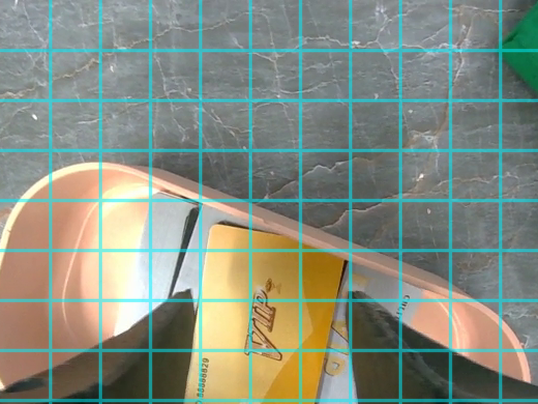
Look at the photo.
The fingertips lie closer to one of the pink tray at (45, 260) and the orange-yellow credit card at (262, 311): the orange-yellow credit card.
